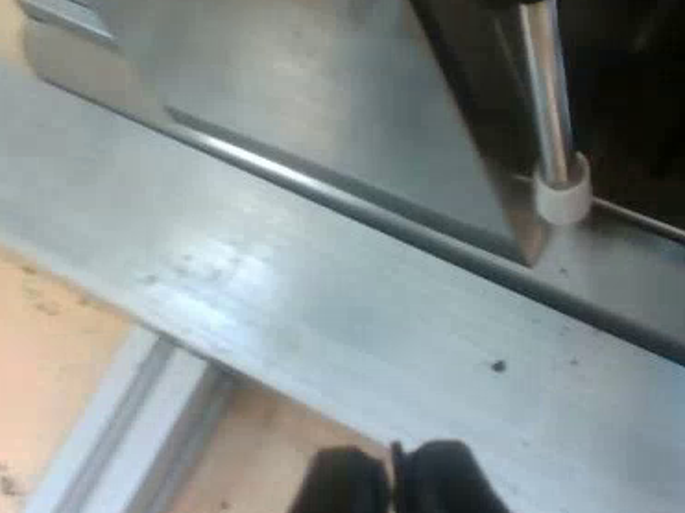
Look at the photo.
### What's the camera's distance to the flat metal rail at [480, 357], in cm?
27.9 cm or so.

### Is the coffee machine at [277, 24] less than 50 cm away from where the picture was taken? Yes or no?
Yes.

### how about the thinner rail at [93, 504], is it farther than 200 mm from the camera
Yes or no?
Yes.

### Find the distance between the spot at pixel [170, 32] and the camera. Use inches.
It's roughly 10.7 in from the lens.

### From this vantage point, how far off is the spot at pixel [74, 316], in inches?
14.2 in or so.

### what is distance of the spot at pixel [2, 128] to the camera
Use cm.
That's 34.0 cm.

